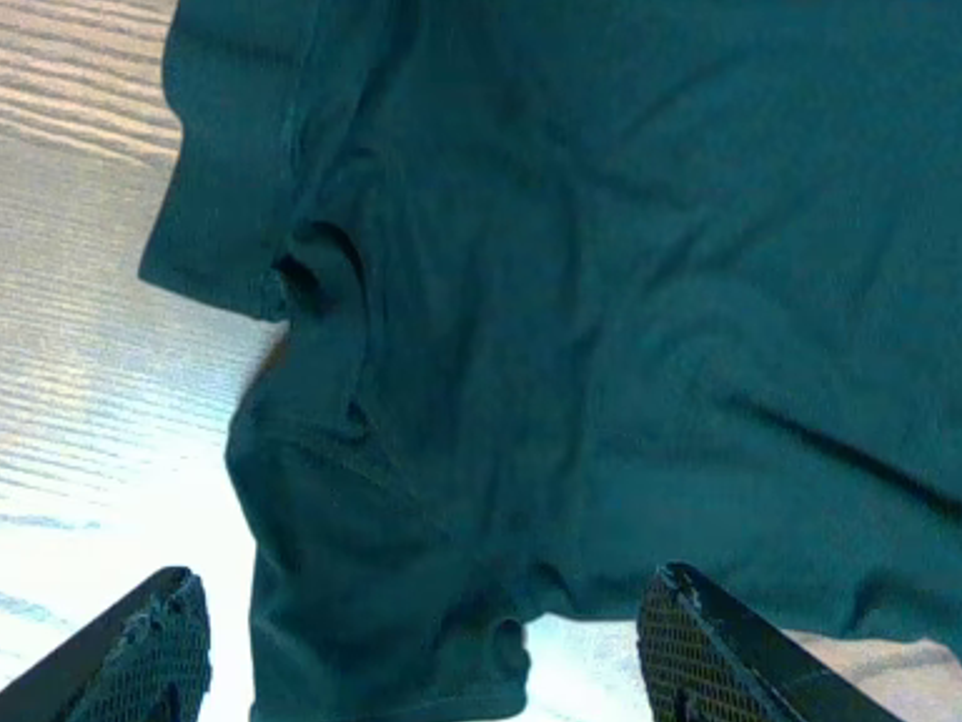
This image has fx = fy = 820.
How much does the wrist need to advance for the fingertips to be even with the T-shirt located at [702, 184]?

363 mm

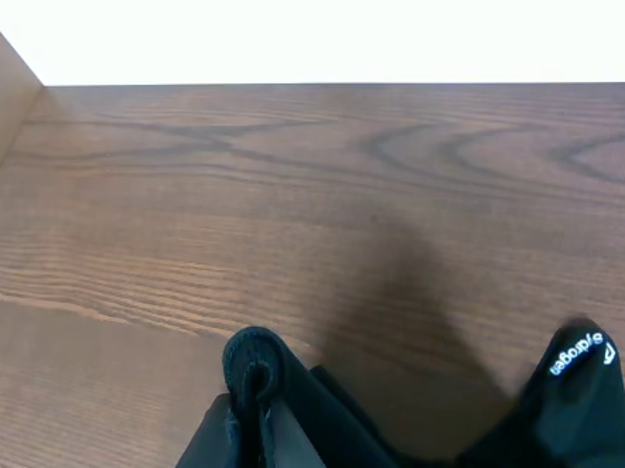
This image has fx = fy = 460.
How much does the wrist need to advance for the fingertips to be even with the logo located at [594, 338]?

237 mm

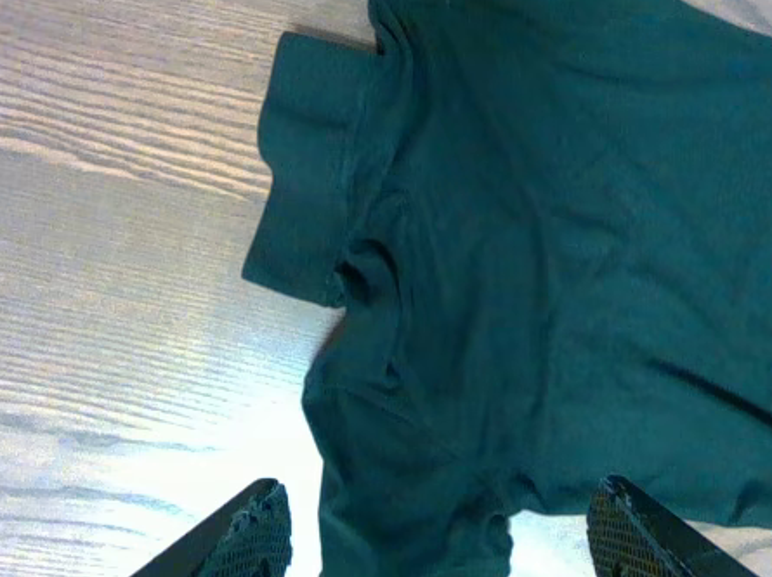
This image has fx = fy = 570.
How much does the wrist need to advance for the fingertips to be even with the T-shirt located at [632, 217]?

362 mm

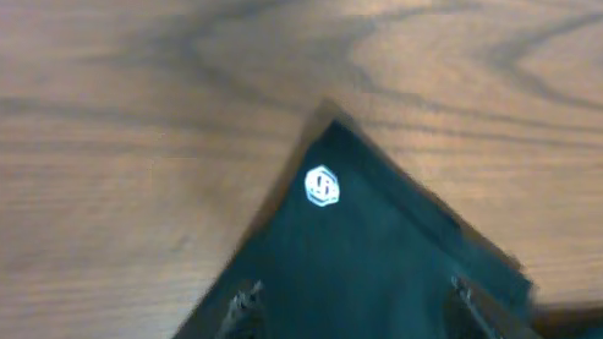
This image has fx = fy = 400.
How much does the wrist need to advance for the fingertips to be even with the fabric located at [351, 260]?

88 mm

